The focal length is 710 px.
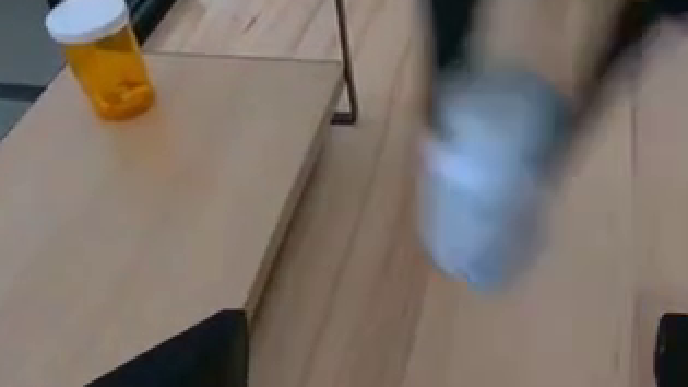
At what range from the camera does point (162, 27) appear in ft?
2.04

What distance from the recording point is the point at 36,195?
414 millimetres

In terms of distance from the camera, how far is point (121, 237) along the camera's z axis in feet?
1.26

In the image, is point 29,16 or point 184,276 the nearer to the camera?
point 184,276

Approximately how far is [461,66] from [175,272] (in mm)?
185

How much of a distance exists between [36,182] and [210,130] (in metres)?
0.10

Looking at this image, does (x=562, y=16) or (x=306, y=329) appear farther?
(x=562, y=16)

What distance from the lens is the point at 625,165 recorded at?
433 millimetres

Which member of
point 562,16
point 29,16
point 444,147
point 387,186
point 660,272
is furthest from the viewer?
point 29,16

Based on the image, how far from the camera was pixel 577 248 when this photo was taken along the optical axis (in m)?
0.39

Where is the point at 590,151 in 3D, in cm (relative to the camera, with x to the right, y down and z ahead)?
(16.0, -2.7, 44.6)

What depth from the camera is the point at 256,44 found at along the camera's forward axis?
0.58m

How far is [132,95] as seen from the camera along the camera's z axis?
444mm

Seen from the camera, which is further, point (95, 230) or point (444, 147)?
point (95, 230)

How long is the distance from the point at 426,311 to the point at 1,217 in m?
0.24

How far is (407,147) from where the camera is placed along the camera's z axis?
47.3 cm

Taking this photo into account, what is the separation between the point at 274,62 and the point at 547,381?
0.27m

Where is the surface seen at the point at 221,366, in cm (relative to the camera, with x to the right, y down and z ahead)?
(-1.6, 2.2, 9.2)

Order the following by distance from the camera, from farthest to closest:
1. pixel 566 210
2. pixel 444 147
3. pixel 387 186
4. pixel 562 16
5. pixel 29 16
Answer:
1. pixel 29 16
2. pixel 562 16
3. pixel 387 186
4. pixel 566 210
5. pixel 444 147

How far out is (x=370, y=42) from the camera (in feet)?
1.86

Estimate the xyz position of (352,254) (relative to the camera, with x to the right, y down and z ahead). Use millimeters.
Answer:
(6, 36, 412)

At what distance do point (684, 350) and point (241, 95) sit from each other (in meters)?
0.39

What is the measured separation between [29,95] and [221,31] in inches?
66.93
